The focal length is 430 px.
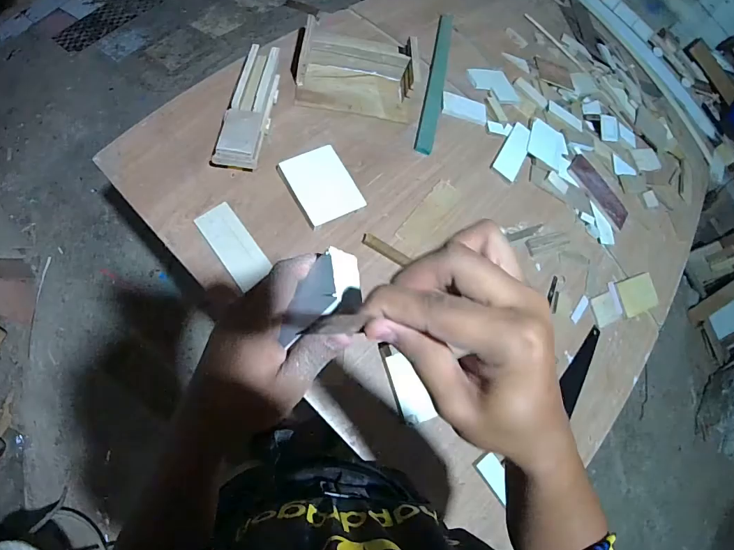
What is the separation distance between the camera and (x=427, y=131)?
37.01 inches

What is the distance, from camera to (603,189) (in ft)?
3.419

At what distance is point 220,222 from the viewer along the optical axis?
76.6cm

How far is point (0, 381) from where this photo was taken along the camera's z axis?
1105 mm

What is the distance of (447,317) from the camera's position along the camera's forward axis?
0.188 metres

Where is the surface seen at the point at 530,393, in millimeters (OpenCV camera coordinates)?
(79, 53, 186)

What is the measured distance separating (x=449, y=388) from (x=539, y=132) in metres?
1.034

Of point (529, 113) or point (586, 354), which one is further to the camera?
point (529, 113)

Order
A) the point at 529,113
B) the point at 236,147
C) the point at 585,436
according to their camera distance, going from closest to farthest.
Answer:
1. the point at 236,147
2. the point at 585,436
3. the point at 529,113

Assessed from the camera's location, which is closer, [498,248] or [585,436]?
[498,248]

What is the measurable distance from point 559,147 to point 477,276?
1.021 m

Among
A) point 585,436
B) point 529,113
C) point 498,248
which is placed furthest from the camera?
point 529,113

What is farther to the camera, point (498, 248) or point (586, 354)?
point (586, 354)

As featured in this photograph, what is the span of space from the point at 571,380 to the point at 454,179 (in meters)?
0.509

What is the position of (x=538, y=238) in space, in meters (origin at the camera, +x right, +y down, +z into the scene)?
(0.402, -0.093, 0.944)

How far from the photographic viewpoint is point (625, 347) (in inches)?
36.46

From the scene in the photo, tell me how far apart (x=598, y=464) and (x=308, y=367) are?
78.16 inches

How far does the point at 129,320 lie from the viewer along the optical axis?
135.0 centimetres

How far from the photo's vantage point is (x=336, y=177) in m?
0.818

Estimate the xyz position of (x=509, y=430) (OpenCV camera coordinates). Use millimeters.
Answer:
(73, 74, 195)

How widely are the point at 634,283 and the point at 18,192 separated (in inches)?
87.07

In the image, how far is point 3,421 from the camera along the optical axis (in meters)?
1.075

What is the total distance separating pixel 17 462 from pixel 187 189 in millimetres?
1249
